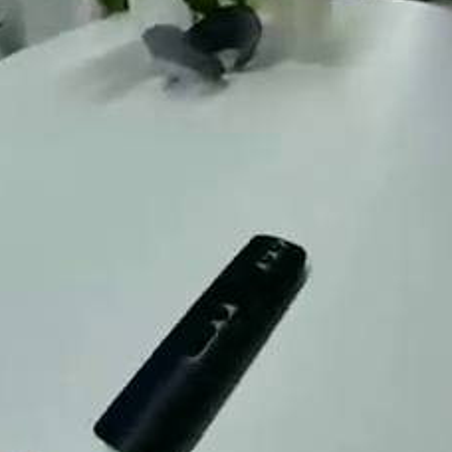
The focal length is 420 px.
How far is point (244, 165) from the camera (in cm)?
34.7
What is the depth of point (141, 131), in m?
0.401
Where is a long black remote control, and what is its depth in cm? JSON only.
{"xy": [173, 397], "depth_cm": 18.1}
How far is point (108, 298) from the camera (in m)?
0.243
